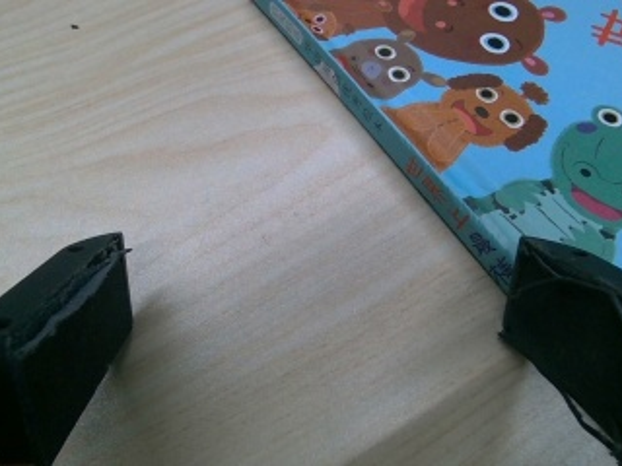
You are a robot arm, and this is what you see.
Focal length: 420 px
**Question:** If you stretched a string from the spot at [325, 230] straight to the spot at [125, 214], how long would it be, in cm?
**Answer:** 5.4

**Question:** Compare the depth of the spot at [10, 336] and the spot at [570, 426]. Which is farther?
**Answer:** spot at [570, 426]

**Question:** Estimate the distance from the camera to the spot at [325, 230]. Measure in cm.
**Answer:** 11.2

**Question:** Depth to the spot at [199, 383], please. Measure in cm.
**Answer:** 9.2

**Question:** Is the camera more than 20 centimeters away from the spot at [170, 344]?
**Answer:** No.

**Question:** Can you tell how far the spot at [446, 309] is from the camera, in cm?
**Answer:** 10.4

**Question:** Work out how far the spot at [125, 214] is from the camera's viewpoint. Measure in cm.
**Answer:** 11.0

**Question:** Checking: how far is the spot at [199, 383] from the spot at [570, 426], in cm?
**Answer:** 8.1

